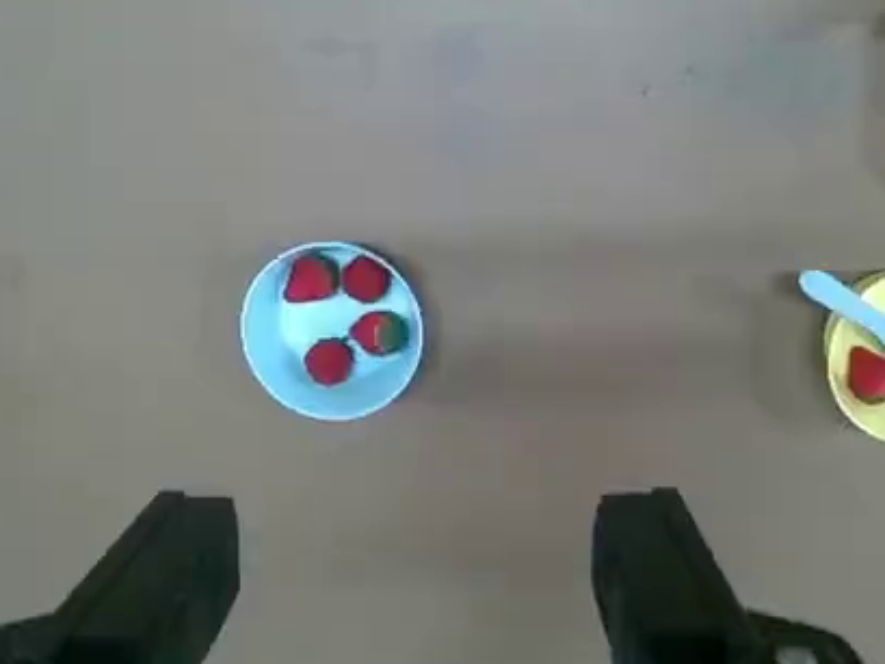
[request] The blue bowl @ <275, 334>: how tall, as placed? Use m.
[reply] 0.040 m.
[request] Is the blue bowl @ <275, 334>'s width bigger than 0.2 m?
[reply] No.
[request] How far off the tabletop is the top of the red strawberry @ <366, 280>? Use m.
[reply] 0.040 m.
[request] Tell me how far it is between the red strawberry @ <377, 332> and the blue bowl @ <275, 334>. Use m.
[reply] 0.075 m.
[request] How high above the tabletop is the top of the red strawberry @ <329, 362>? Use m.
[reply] 0.039 m.
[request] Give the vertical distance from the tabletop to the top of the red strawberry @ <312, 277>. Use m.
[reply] 0.040 m.
